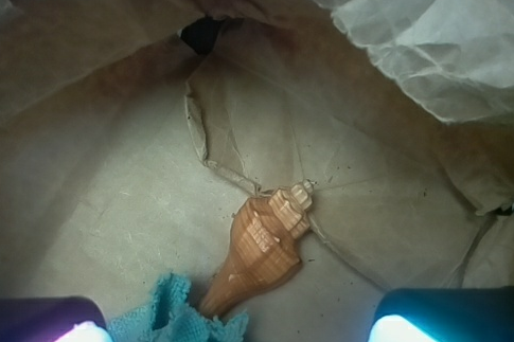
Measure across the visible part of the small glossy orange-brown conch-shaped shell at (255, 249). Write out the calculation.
Physical span ≈ 2.9 cm
Edges: (230, 240), (298, 267)
Span in the image = √((298 − 230)² + (267 − 240)²) = 73 px
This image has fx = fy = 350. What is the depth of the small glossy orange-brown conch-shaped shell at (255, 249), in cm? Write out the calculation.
Distance = focal length × physical span / span in the image = 350 × 2.9 / 73 = 13.9 cm
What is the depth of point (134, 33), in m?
0.108
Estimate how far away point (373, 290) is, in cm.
15.0
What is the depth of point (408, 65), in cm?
7.0
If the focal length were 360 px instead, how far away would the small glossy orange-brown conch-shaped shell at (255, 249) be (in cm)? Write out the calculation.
Distance = focal length × physical span / span in the image = 360 × 2.9 / 73 = 14.3 cm
